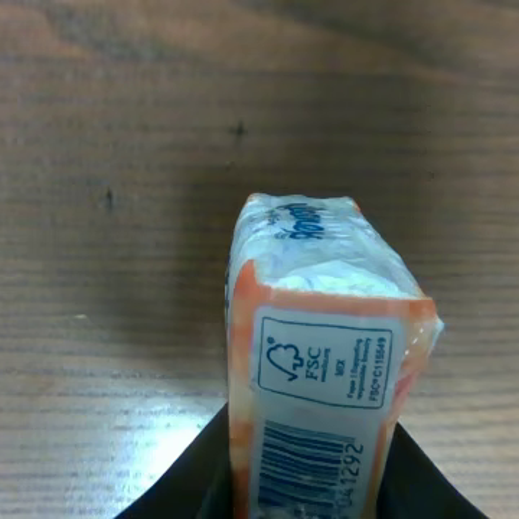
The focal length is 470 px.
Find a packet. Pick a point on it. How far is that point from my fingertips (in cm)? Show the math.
Where the fingertips would meet: pixel (293, 425), depth ≈ 9.5 cm
Packet: pixel (333, 323), depth ≈ 5.8 cm
Forward = object depth - fingertip depth = 5.8 - 9.5 = -3.7 cm
Right of the fingertips ≈ 0.5 cm
Down from the fingertips ≈ -2.6 cm
Straight-line distance = √(forward² + right² + down²) = √((-3.7)² + 0.5² + (-2.6)²) = 4.5 cm
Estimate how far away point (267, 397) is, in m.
0.06
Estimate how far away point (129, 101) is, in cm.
12.2
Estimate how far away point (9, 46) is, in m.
0.12
